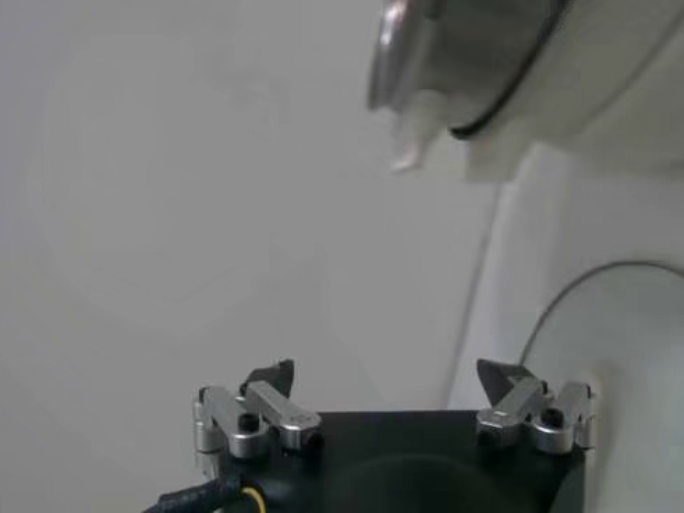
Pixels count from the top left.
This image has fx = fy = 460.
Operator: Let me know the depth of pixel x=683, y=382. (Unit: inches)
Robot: roughly 10.6in
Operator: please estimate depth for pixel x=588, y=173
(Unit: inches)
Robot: roughly 16.4in
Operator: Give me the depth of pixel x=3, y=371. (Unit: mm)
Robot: roughly 604mm
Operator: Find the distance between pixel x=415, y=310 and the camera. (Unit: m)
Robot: roughly 0.639m
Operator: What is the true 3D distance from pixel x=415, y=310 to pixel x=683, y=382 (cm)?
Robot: roughly 38.5cm
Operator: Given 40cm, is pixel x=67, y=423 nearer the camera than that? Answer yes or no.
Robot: no
